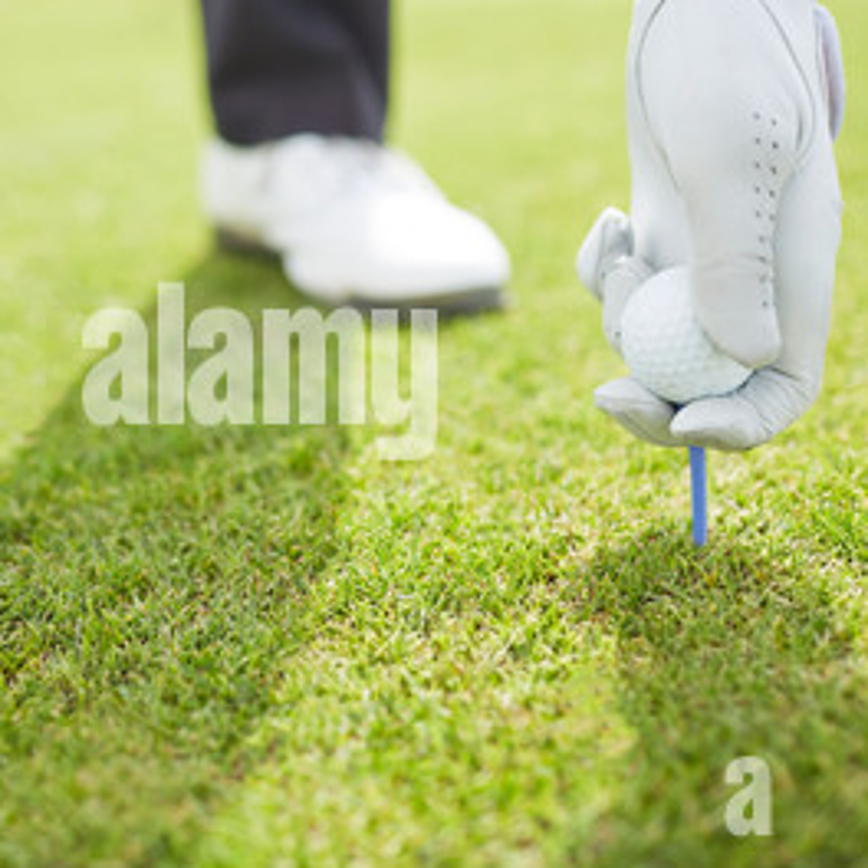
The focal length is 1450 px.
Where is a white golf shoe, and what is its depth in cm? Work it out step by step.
Position in the image: (353, 225)
Endpoints: (202, 169), (507, 277)
Span in pixels = sqrt((507 - 202)^2 + (277 - 169)^2) = 324 px
Actual span: about 18.2 cm
Distance from the camera = focal length * actual span / span in pixels = 1450 * 18.2 / 324 = 81.5 cm
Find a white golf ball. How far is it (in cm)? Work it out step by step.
Position in the image: (672, 343)
Endpoints: (639, 287), (708, 396)
Span in pixels = sqrt((708 - 639)^2 + (396 - 287)^2) = 129 px
Actual span: about 4.1 cm
Distance from the camera = focal length * actual span / span in pixels = 1450 * 4.1 / 129 = 46.1 cm
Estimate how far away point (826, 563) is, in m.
0.497
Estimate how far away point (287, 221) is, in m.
0.840
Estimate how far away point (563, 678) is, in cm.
45.9
